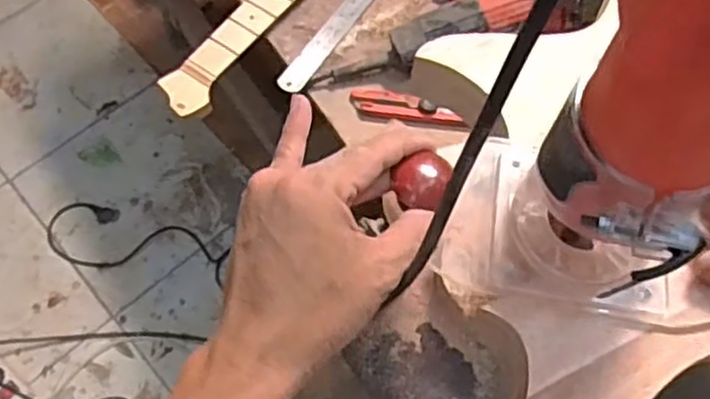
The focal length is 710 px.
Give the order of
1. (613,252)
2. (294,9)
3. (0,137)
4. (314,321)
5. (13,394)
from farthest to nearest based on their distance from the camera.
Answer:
(0,137) > (13,394) > (294,9) > (613,252) > (314,321)

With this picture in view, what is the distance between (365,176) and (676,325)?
0.176 meters

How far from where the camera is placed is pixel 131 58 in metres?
1.596

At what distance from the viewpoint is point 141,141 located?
1.534m

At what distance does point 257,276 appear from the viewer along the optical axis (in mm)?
324

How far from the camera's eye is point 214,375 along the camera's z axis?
1.052ft

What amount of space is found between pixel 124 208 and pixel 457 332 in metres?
1.153

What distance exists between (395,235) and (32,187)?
1323 millimetres

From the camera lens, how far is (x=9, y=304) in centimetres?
136.4

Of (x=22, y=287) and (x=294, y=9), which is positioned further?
(x=22, y=287)

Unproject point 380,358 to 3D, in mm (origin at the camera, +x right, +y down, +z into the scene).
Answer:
(14, 88, 404)

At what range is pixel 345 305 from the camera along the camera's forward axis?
1.064 feet

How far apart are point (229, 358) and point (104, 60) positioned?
1.423 m

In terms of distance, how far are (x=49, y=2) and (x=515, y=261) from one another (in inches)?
63.12

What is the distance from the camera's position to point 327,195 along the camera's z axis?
31.9cm

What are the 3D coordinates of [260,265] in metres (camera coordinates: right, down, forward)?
(-0.043, 0.030, 0.323)

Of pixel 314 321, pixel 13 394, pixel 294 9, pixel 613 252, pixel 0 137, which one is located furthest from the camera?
pixel 0 137

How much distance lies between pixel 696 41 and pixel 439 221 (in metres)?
0.132

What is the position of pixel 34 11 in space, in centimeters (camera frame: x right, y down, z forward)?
(-76.9, -45.1, 164.7)

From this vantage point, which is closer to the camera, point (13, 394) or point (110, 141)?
point (13, 394)

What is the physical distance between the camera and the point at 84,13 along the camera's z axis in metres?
1.641

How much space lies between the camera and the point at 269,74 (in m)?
0.779

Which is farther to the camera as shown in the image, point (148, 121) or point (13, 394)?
point (148, 121)
